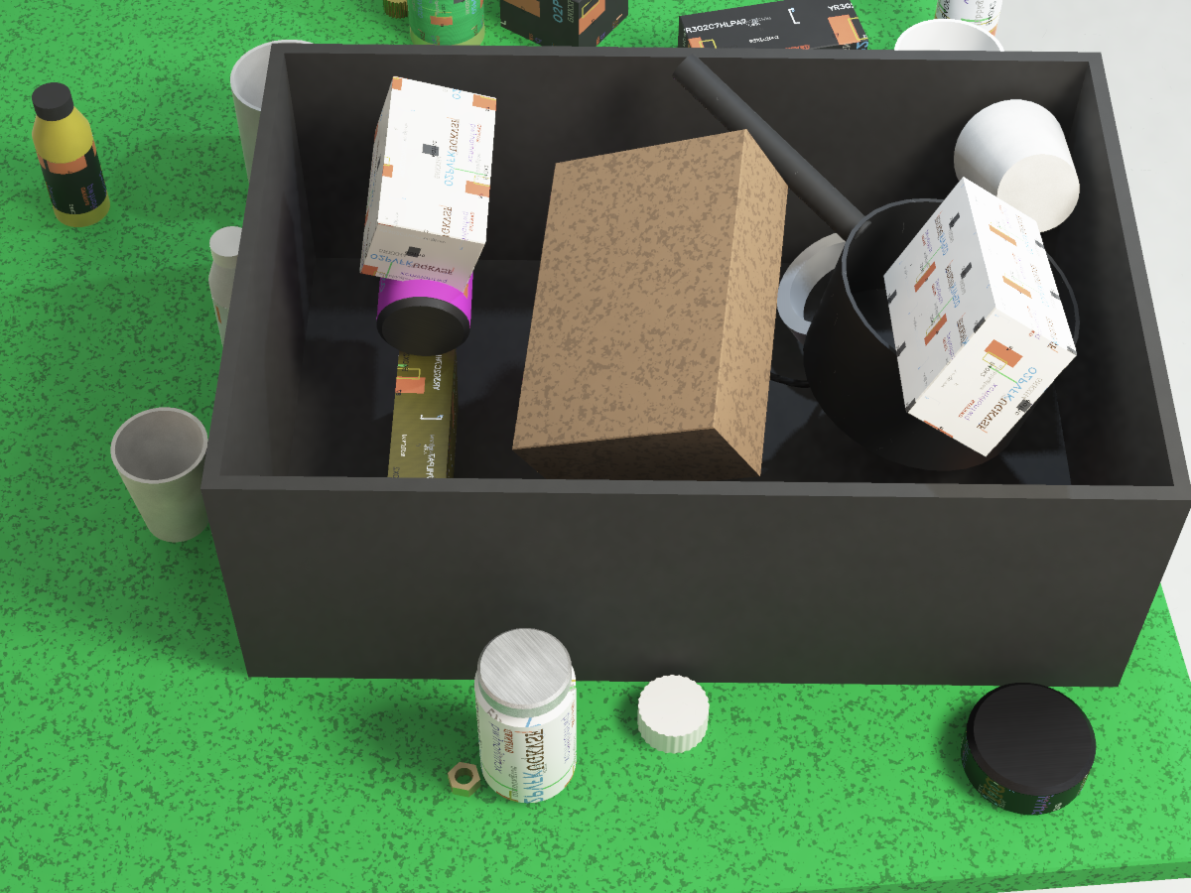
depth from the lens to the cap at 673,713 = 1.36 m
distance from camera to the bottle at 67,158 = 1.60 m
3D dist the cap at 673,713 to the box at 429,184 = 0.39 m
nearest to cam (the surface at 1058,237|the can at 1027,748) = the can at 1027,748
